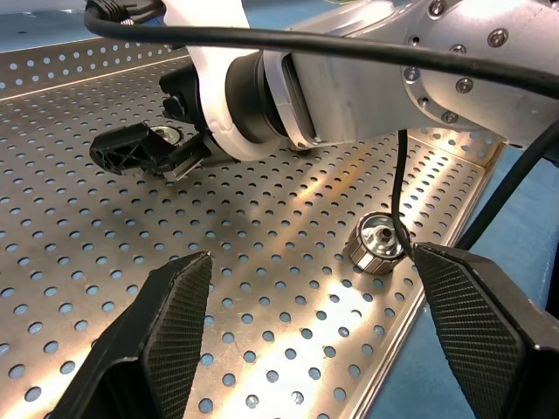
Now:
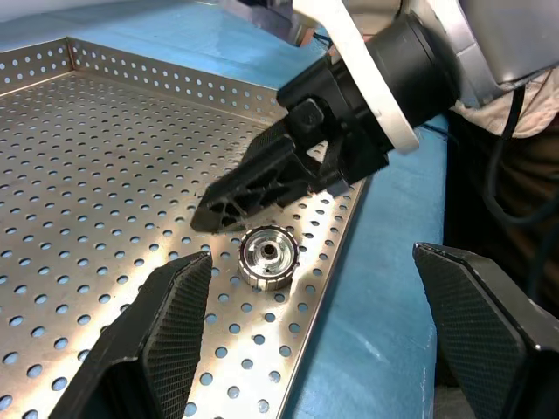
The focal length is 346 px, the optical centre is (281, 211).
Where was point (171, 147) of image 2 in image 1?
hidden
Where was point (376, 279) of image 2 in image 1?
hidden
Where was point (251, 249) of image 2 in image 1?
[366, 232]
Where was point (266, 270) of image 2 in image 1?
[376, 252]
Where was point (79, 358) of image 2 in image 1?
hidden
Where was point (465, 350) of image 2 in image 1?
on the gripper
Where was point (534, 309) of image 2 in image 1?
on the gripper
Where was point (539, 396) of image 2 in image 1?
on the gripper
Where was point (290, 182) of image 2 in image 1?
moved
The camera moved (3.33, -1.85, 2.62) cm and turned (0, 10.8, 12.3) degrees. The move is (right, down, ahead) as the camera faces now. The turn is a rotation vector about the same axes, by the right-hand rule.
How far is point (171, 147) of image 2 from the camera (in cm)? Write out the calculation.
In image 1: hidden, so can't triangulate
Depth ≈ 32.1 cm
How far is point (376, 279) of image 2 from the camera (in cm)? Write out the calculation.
In image 1: hidden, so can't triangulate
Depth ≈ 24.1 cm
